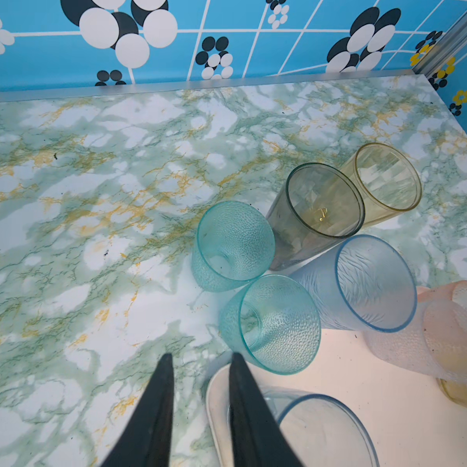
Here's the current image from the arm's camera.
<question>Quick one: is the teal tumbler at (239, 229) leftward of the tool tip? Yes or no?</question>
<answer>No</answer>
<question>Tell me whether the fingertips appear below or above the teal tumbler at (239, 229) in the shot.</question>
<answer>Below</answer>
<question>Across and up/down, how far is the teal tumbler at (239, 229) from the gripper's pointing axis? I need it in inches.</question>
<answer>right: 1.7; down: 1.6</answer>
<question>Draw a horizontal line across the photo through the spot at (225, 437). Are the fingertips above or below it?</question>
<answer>Above</answer>
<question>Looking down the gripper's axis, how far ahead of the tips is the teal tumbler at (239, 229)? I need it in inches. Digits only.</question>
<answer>6.6</answer>
